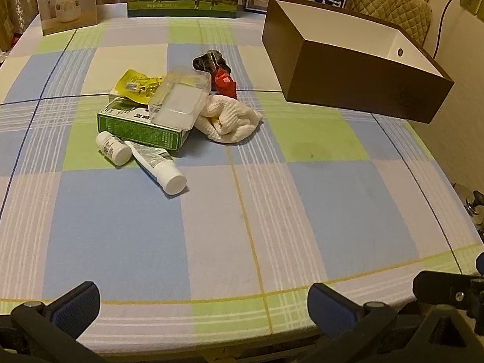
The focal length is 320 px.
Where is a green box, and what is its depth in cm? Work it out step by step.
Pixel: (139, 130)
Edge pixels: (137, 143), (147, 108)
Size in pixels = sqrt((147 - 137)^2 + (143 - 108)^2) = 36 px
Real size ≈ 4.8 cm
Depth = focal length * real size / size in pixels = 320 * 4.8 / 36 = 42.7 cm
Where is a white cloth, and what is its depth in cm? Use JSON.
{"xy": [232, 119], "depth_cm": 40.1}
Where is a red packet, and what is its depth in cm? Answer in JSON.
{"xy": [224, 82], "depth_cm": 46.5}
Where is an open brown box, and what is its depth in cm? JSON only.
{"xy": [353, 79], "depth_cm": 46.2}
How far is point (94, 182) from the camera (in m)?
0.372
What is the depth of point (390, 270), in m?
0.332
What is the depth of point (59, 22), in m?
0.589
